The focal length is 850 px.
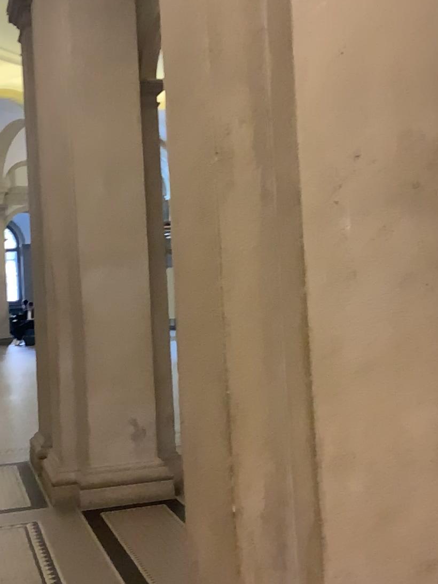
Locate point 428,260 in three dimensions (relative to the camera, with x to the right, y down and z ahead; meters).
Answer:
(0.61, -0.09, 2.50)

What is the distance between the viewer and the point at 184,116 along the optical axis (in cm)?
262

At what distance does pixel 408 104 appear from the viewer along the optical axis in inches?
97.6

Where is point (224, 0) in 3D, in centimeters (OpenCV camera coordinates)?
(2, -87, 250)

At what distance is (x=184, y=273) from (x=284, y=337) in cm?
42

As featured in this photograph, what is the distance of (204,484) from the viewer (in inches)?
109

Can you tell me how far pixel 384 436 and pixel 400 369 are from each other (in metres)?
0.20

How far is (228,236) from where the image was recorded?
8.41 feet

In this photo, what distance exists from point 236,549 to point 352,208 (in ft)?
3.50

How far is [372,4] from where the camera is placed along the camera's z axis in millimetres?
2440

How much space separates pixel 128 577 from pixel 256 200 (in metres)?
2.90

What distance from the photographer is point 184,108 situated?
103 inches

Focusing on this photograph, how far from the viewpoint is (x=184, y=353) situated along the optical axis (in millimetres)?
2797

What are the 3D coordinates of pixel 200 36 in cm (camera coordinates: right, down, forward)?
(-6, -77, 253)

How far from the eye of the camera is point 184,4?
8.32 ft

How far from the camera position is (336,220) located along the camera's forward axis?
240cm
